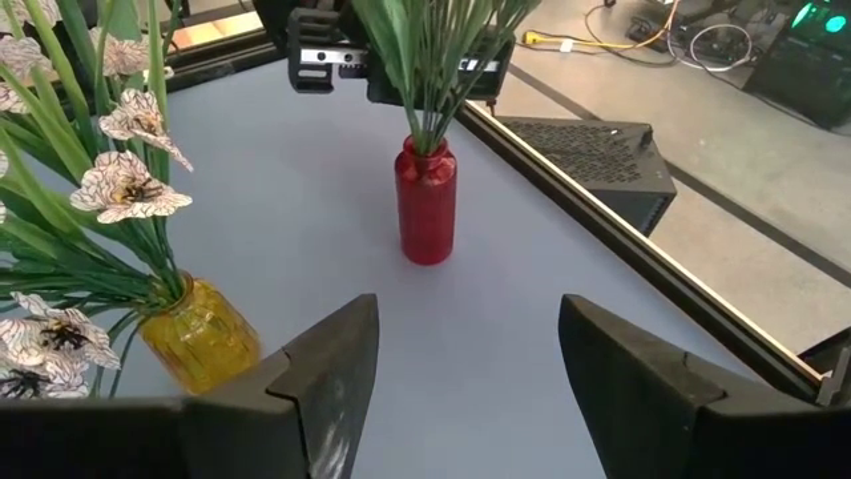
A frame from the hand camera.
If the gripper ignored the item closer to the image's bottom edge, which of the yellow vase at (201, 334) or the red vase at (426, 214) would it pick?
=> the red vase
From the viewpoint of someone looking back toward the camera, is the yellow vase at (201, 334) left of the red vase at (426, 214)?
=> no
